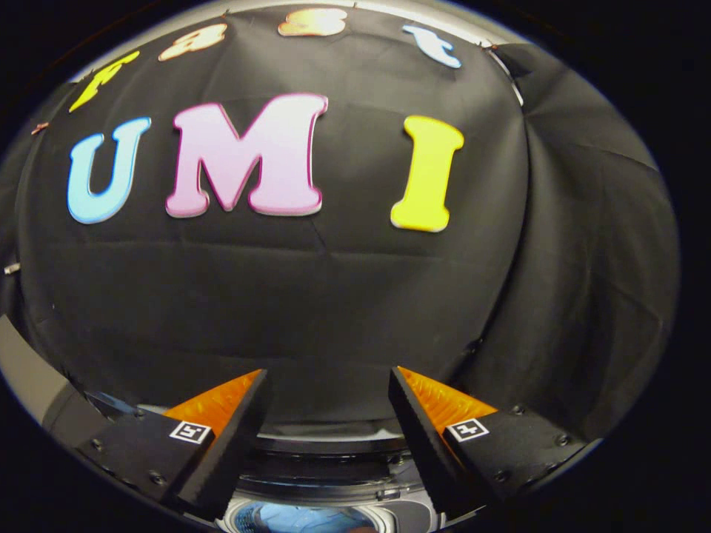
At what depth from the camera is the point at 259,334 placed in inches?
21.81

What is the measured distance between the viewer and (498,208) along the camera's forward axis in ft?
1.878

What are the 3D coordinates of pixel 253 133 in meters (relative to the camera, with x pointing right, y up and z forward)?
(-0.209, 0.334, 0.415)

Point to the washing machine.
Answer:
(326, 474)

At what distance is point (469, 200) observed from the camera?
55.2cm

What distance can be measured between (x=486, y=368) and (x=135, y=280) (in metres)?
1.086

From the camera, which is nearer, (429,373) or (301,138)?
(301,138)

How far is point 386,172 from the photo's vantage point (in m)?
0.499

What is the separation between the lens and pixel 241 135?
41.1cm

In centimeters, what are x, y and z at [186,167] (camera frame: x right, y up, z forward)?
(-37.1, 26.4, 40.5)

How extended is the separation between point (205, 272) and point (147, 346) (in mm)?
377

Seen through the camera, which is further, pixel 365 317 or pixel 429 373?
pixel 429 373

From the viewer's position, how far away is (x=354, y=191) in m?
0.499

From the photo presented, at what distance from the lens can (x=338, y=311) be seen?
575mm

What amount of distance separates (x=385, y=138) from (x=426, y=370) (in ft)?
2.497

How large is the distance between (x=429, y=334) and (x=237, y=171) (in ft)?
2.236

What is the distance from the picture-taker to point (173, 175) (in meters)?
0.402

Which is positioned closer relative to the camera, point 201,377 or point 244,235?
point 244,235
